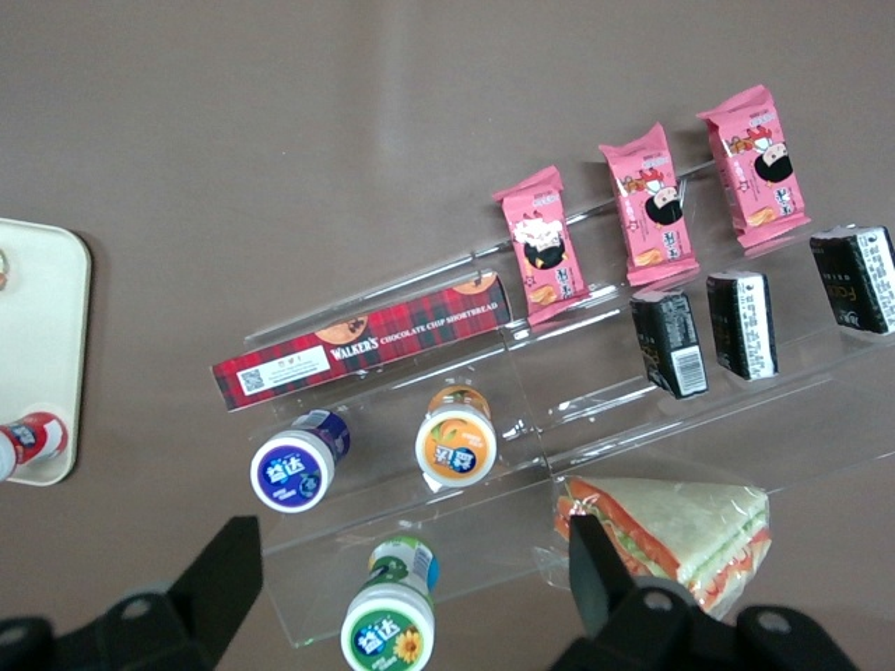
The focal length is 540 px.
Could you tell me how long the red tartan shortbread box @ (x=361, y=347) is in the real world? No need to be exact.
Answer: roughly 9 in
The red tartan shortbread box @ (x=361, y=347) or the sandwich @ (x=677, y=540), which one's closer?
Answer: the sandwich
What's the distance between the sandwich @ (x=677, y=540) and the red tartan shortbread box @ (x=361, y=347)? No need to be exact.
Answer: roughly 10 in
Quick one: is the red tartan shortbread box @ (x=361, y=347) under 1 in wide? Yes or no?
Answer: no
